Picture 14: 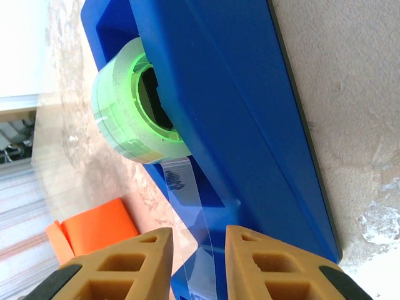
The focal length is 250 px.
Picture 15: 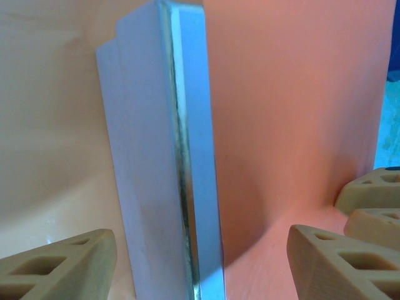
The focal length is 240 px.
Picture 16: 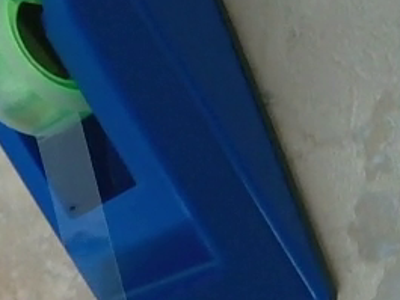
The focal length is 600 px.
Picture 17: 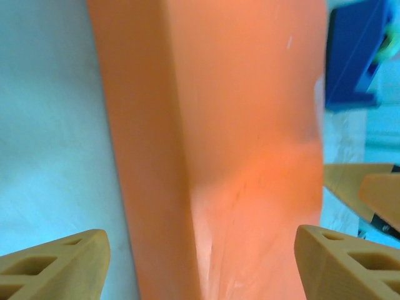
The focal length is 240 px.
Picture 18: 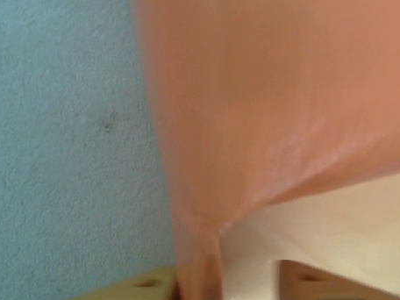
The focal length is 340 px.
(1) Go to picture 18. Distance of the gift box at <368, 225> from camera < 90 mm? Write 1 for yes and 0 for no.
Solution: 0
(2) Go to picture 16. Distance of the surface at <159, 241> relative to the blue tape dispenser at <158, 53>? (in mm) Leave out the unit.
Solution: 51
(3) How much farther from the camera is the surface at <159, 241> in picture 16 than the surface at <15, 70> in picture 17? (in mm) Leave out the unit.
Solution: 45
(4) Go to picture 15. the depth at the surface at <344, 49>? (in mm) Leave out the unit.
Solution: 118
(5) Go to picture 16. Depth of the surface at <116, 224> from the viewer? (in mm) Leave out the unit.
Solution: 163
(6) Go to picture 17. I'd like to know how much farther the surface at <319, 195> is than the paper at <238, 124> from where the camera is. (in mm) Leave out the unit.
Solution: 83
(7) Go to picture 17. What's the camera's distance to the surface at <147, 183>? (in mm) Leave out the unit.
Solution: 118
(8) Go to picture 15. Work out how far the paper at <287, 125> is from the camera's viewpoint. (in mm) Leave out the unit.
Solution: 98
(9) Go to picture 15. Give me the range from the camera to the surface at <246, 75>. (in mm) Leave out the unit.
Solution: 81
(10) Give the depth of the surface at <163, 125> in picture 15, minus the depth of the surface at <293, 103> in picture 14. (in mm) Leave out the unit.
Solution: -42
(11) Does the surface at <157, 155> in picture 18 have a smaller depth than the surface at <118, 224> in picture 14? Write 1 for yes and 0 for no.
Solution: 1
